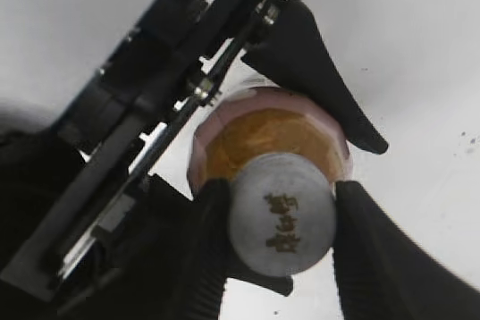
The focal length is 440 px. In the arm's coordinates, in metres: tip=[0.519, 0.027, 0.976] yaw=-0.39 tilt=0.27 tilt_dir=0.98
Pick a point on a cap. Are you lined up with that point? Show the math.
Cap: at (282, 213)
Going straight down, the gripper lands at: (284, 215)
Error right in the image ≈ -0.001 m
Error up in the image ≈ 0.006 m
Image right, in the arm's axes = (cos(yaw), sin(yaw)) = (cos(-0.39), sin(-0.39)) = (0.925, -0.380)
Image up, in the arm's axes = (-sin(yaw), cos(yaw)) = (0.380, 0.925)
Move = error right × image right + error up × image up = -0.001 × (0.925, -0.380) + 0.006 × (0.380, 0.925) = (0.001, 0.006) m
New position = tip + move = (0.519, 0.027) + (0.001, 0.006) = (0.520, 0.033) m
Length of the move = √(0.001² + 0.006²) = 0.006 m
Lined up (within 0.02 m)? 0.006 < 0.02, so yes
